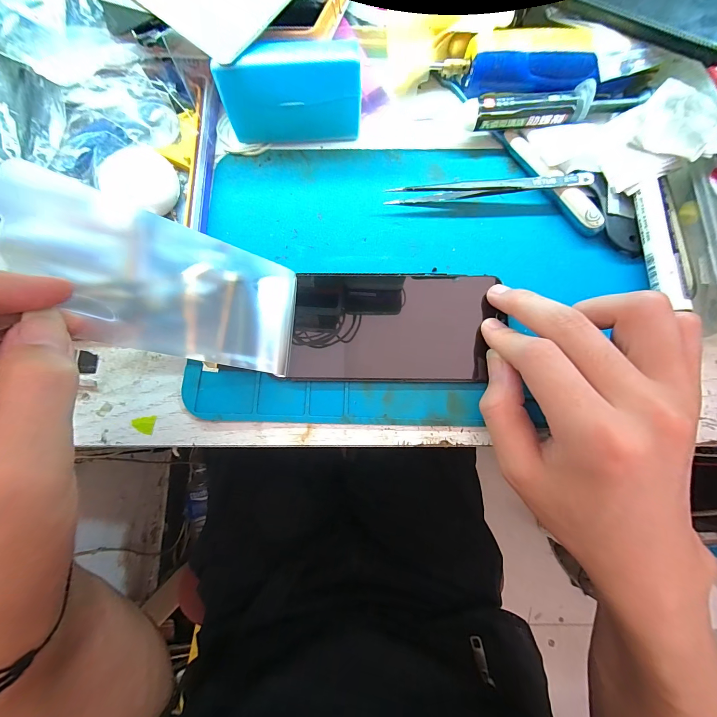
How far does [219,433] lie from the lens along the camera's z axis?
0.194 metres

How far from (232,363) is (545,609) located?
511mm

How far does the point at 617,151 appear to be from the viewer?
210 mm

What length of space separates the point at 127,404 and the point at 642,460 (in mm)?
269

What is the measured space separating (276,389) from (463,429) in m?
0.116

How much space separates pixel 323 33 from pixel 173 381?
241mm

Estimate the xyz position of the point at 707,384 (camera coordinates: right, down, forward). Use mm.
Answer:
(214, 16, 196)

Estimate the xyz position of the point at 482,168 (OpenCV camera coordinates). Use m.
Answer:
(0.090, -0.137, 0.231)

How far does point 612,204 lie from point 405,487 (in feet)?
1.269

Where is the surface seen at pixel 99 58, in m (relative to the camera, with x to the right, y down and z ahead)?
(-0.177, -0.205, 0.217)

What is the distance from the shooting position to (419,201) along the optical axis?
0.224 meters

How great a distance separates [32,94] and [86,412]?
0.208 meters

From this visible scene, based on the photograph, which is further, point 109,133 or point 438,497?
point 438,497

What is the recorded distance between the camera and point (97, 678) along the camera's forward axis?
0.619 feet

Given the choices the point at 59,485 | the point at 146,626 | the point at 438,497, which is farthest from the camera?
the point at 438,497

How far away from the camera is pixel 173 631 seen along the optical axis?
2.191 feet

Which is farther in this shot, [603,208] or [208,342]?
[603,208]

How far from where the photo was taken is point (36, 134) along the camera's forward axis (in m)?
0.205

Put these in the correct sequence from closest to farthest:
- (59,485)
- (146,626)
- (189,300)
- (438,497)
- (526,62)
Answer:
1. (59,485)
2. (189,300)
3. (526,62)
4. (146,626)
5. (438,497)

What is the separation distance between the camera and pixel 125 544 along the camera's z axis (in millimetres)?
752

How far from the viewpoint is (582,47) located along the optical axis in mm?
201

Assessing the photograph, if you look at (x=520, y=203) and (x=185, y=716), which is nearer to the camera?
(x=520, y=203)

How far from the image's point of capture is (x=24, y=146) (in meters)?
0.199
